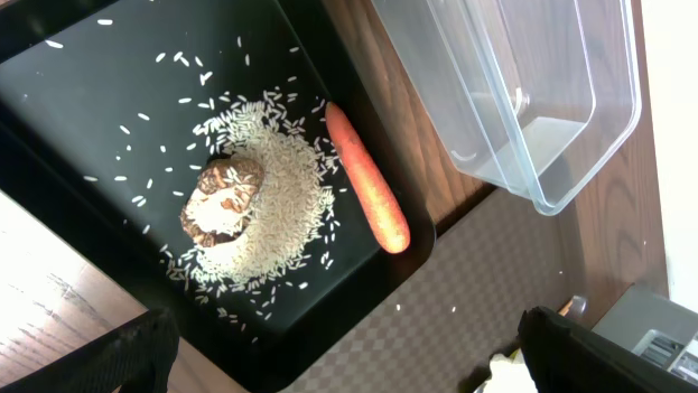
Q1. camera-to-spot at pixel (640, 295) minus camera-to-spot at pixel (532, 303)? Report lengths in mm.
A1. by 114 mm

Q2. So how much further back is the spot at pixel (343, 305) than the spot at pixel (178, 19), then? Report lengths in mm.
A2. Depth difference is 98 mm.

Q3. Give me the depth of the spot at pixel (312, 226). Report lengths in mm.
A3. Somewhere near 290 mm.

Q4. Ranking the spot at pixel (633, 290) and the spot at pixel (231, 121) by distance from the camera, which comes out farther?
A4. My answer is the spot at pixel (633, 290).

